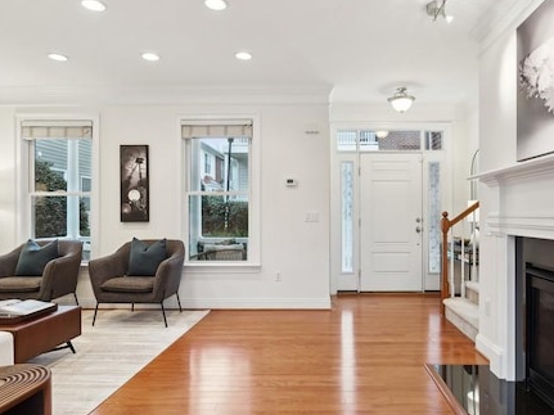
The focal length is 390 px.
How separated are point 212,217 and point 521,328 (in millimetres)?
3657

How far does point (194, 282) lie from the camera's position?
4900 mm

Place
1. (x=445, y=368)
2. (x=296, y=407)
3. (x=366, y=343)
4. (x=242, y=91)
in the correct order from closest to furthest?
(x=296, y=407) < (x=445, y=368) < (x=366, y=343) < (x=242, y=91)

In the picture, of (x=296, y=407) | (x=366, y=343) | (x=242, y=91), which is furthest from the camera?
(x=242, y=91)

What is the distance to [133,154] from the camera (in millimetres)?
4997

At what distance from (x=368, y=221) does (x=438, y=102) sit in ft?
6.31

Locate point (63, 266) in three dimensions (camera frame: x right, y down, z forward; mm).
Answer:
(-2186, 622, 4334)

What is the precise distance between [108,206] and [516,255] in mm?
4493

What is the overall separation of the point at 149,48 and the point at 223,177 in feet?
5.64

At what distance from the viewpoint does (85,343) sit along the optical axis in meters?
3.61

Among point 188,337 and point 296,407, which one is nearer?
point 296,407

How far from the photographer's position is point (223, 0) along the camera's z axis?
286 cm

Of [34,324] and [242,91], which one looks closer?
[34,324]

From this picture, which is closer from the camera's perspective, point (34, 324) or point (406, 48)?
point (34, 324)

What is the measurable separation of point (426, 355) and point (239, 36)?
308 centimetres

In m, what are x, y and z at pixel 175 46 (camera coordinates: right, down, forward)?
(-0.90, -1.46, 3.73)

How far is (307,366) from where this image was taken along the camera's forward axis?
2.85m

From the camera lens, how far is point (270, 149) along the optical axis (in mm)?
4782

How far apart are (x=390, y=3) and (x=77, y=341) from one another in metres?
3.83

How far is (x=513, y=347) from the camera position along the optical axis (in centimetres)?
234

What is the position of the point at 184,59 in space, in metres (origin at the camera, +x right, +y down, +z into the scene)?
(-0.89, -1.46, 4.03)

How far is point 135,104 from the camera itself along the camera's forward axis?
5025 millimetres

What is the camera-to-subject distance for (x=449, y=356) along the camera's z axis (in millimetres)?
2891
